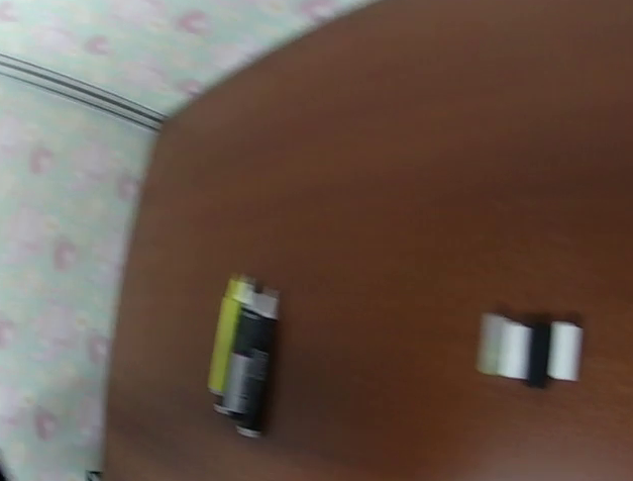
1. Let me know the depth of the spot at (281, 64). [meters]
0.530 m.
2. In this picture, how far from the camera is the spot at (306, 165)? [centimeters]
Depth: 42.8 cm.
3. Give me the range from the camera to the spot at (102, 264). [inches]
I'd say 29.1 in.
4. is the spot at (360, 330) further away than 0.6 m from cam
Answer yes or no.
No
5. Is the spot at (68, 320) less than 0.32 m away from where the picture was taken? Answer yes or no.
No
